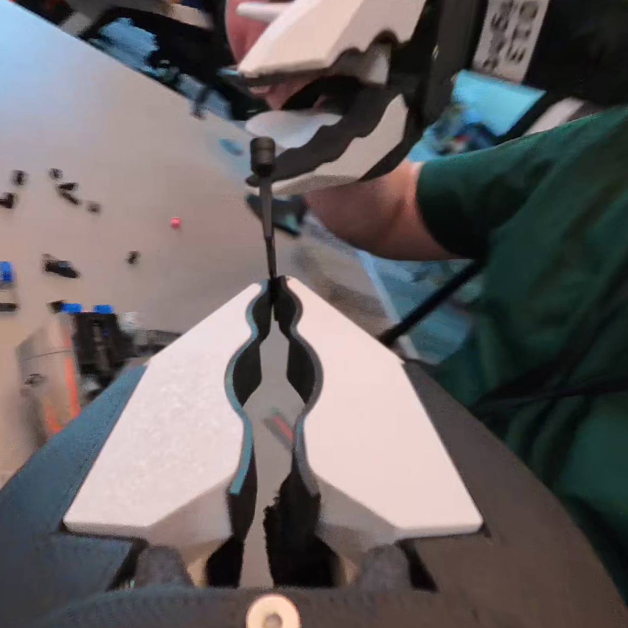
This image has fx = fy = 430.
### Say the depth of pixel x=521, y=195.
roughly 384 millimeters

### Tell me which of pixel x=143, y=553 and pixel x=228, y=164 is more distant from the lens.
pixel x=228, y=164

### Measure pixel x=23, y=553 to pixel x=477, y=104, straight line.
roughly 3969 millimeters

